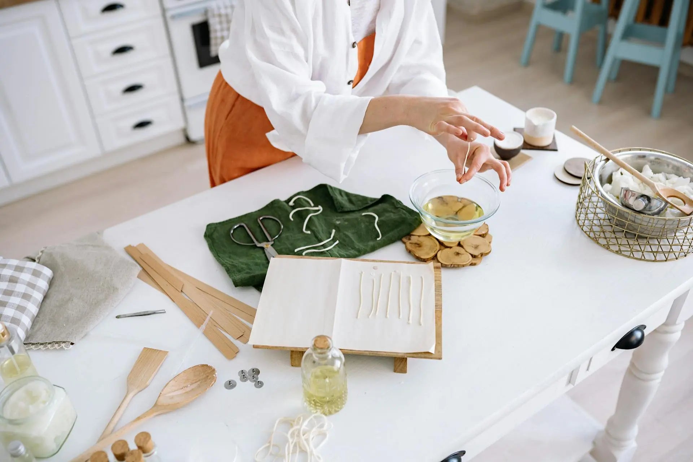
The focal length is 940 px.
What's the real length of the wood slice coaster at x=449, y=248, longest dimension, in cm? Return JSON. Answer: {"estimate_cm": 16.2}
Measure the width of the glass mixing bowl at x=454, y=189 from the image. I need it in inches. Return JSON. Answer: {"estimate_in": 7.1}
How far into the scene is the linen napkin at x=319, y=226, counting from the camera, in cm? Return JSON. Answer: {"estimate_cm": 182.0}
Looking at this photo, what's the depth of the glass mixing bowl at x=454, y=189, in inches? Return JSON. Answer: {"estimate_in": 74.4}
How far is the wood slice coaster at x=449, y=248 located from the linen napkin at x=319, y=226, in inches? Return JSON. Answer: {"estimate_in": 10.1}
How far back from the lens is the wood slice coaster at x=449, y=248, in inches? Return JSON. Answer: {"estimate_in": 69.5}
